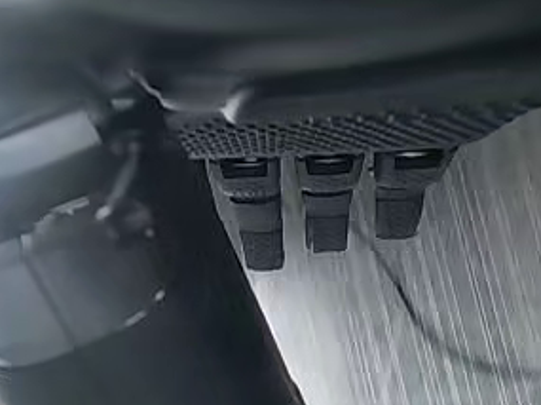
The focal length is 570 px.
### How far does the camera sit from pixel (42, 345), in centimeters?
around 6.6 cm

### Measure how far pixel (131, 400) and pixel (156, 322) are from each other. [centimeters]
around 1.1 cm

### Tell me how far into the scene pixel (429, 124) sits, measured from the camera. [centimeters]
around 7.6 cm

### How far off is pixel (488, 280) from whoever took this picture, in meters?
around 0.801 m

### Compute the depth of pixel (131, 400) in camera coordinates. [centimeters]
around 6.8 cm

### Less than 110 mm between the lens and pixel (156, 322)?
yes

